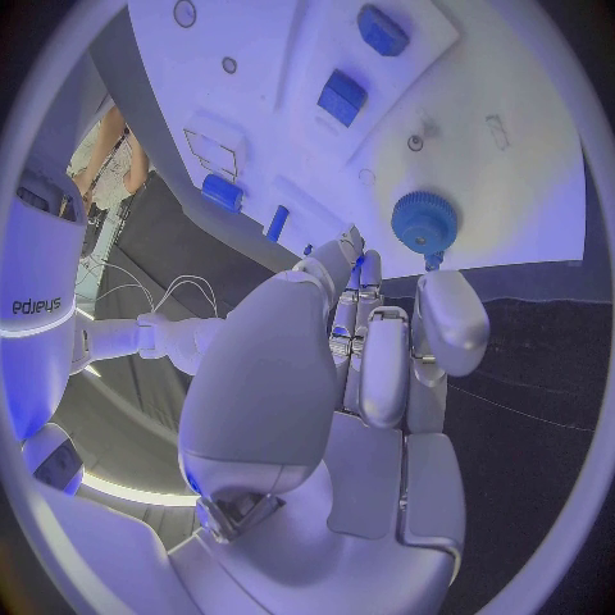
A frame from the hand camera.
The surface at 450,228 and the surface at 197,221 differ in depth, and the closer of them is the surface at 450,228.
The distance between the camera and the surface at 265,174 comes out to 188mm.
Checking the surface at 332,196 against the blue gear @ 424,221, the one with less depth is the blue gear @ 424,221.
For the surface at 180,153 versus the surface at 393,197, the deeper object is the surface at 180,153.
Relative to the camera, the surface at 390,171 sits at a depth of 114mm.
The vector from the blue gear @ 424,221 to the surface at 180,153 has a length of 349mm.
